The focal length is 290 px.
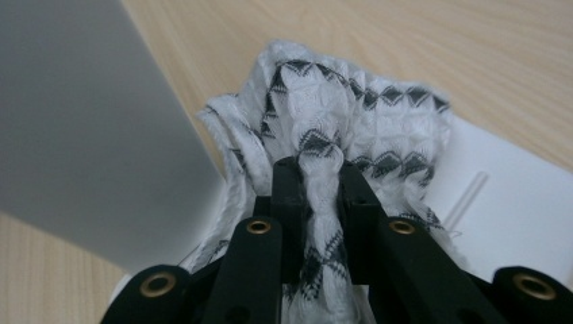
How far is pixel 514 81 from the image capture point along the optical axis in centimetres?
16.8

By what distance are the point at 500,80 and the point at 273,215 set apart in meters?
0.17

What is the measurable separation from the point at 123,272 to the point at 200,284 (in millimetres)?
97

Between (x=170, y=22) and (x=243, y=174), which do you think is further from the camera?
(x=170, y=22)

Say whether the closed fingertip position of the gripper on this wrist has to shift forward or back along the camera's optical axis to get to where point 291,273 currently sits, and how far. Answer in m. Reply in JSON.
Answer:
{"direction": "back", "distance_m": 0.037}

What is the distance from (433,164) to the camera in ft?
0.36

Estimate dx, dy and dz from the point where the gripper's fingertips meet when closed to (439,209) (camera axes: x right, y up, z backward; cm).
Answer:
(6.1, -1.5, -2.0)

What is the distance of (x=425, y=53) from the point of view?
19.1cm

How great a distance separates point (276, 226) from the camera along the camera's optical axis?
0.07 meters

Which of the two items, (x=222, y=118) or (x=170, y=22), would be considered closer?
(x=222, y=118)

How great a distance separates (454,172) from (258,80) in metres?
0.10

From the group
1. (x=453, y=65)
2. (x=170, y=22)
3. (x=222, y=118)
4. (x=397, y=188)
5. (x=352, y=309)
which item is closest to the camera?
(x=352, y=309)

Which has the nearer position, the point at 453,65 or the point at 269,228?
the point at 269,228

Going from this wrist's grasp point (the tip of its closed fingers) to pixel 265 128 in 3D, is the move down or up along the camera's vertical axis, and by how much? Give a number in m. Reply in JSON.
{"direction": "up", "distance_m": 0.019}

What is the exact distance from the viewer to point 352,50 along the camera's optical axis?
7.98 inches

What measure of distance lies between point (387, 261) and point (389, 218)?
1.3 centimetres

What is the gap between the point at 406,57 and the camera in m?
0.19

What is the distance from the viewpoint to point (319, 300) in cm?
6.9

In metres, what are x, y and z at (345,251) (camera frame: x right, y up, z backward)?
(0.015, -0.023, -0.074)

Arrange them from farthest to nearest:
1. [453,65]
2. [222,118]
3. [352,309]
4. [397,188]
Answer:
[453,65] > [222,118] > [397,188] > [352,309]

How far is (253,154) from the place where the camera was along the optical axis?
0.11 m

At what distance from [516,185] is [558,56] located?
4.01 inches

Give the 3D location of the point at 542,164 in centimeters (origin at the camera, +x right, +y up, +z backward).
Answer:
(12.1, -0.1, -13.7)

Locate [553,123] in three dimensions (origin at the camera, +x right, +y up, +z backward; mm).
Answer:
(136, 19, -149)

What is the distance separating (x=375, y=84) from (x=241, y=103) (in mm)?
58

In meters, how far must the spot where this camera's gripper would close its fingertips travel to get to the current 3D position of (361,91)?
0.04

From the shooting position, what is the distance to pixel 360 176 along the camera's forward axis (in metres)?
0.09
